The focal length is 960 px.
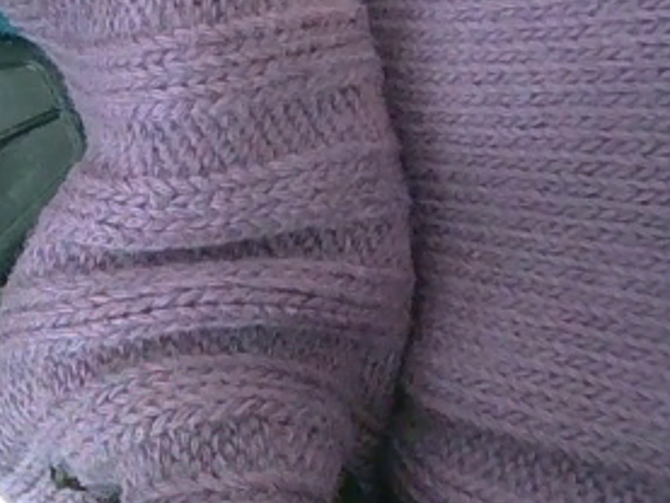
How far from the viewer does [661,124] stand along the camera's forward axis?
0.080 metres

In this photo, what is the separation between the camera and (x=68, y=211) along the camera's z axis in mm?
85

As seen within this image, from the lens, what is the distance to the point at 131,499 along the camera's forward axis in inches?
3.11

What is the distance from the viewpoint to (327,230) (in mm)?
83

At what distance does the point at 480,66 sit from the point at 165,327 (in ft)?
0.119

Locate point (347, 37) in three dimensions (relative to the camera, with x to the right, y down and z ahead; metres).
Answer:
(0.001, -0.019, 0.084)

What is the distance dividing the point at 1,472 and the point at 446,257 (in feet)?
0.158

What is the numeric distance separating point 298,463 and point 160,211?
2.4cm

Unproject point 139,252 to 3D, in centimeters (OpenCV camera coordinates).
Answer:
(-1.7, 0.0, 8.1)

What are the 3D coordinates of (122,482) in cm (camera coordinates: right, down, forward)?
(-1.8, 1.9, 8.0)

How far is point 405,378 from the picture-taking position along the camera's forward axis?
0.313ft

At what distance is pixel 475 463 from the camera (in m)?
0.091

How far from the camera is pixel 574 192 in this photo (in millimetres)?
85

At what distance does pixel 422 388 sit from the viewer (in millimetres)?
94

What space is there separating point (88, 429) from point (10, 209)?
0.093ft

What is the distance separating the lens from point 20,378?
85mm

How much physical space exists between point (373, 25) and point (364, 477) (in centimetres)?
4.4

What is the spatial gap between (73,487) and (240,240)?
0.027 metres
